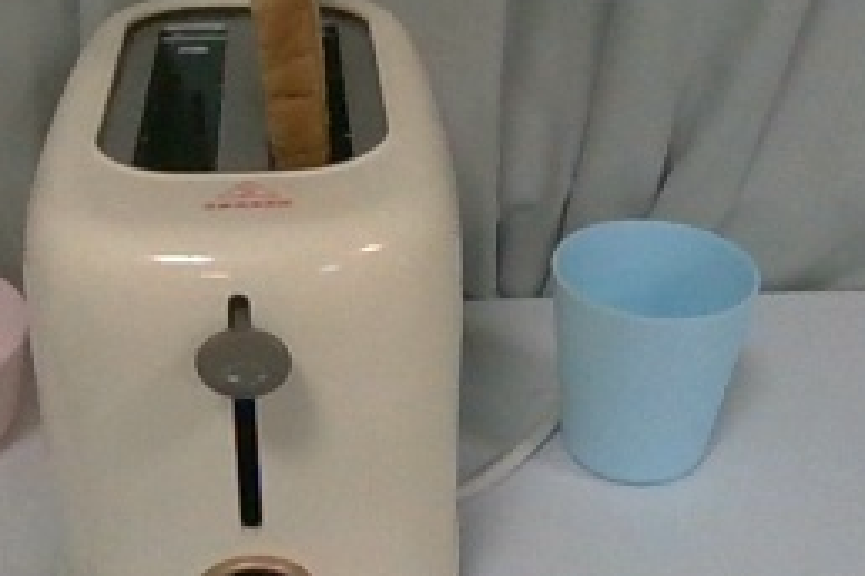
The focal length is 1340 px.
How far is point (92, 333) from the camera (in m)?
0.368
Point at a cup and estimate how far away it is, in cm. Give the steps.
Location: (662, 390)
Edge pixels: (657, 222), (657, 480)
Apparent span = 480 − 222 = 258 px
True span ≈ 10.3 cm
Depth = focal length × true span ÷ apparent span = 1340 × 10.3 ÷ 258 = 53.5 cm
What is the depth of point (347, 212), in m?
0.371
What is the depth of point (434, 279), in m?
0.379
